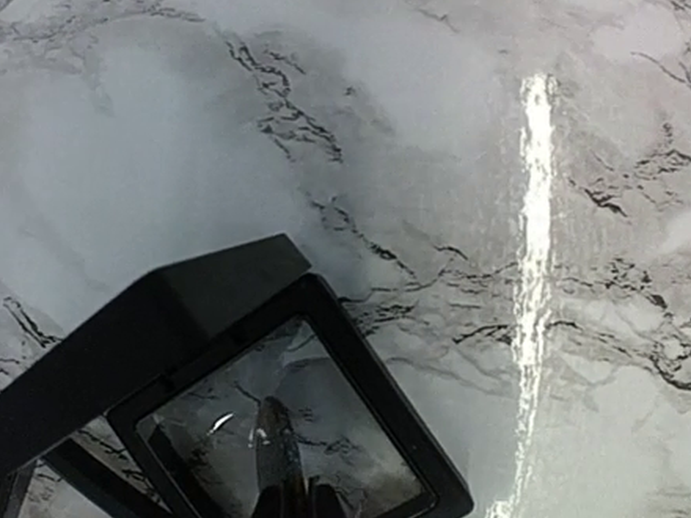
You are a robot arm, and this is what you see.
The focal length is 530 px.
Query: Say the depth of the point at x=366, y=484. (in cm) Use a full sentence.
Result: The camera's distance to the point at x=366, y=484 comes out to 12.8 centimetres.
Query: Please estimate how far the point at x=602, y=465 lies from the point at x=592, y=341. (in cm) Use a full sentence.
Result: The estimated distance from the point at x=592, y=341 to the point at x=602, y=465 is 3.4 centimetres.
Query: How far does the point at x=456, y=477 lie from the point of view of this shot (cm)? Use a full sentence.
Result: The distance from the camera to the point at x=456, y=477 is 11.9 centimetres.
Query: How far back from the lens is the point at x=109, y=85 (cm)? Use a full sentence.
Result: The point at x=109, y=85 appears at a camera distance of 13.3 centimetres.
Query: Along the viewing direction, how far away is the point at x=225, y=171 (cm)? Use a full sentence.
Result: From where the picture was taken, the point at x=225, y=171 is about 12.9 centimetres away.
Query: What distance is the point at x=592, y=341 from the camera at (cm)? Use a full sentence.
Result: In camera coordinates, the point at x=592, y=341 has a depth of 11.9 centimetres.
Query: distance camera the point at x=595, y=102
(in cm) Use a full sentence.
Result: The z-distance from the camera to the point at x=595, y=102 is 11.6 centimetres.
